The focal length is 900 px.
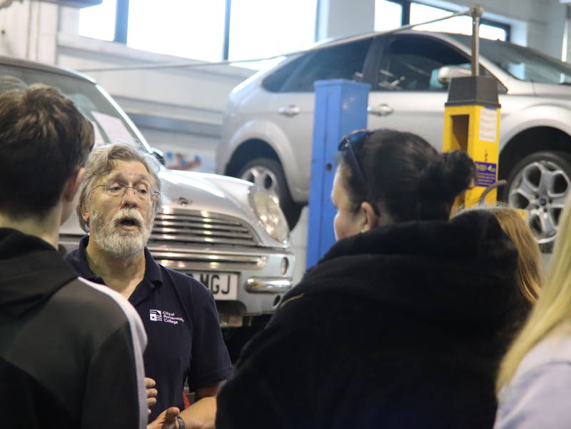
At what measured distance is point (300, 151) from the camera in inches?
284

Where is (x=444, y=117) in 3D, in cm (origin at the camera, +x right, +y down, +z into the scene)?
(105, -64, 591)

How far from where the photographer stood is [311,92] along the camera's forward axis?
23.6ft

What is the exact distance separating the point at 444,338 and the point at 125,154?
147 cm

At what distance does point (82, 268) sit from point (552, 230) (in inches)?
158

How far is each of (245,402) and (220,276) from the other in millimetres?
2865

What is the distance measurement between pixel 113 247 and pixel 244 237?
210 centimetres

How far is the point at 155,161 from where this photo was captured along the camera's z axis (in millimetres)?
2826

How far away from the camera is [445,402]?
1482mm

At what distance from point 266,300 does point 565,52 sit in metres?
9.62

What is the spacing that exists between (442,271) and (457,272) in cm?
3

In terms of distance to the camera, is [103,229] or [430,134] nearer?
[103,229]

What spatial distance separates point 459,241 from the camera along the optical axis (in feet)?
5.23

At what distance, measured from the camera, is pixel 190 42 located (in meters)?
10.7

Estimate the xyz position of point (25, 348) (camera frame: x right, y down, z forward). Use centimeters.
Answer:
(-39, 20, 134)

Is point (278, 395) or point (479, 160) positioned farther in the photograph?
point (479, 160)

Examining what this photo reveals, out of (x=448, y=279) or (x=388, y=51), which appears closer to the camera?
(x=448, y=279)

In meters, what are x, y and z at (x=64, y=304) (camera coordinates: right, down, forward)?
(-0.34, 0.14, 1.36)

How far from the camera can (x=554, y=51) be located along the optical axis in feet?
42.6

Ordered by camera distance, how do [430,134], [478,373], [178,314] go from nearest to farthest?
[478,373], [178,314], [430,134]

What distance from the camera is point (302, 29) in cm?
1145

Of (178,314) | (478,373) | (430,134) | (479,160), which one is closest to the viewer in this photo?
(478,373)

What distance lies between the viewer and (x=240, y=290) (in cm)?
450
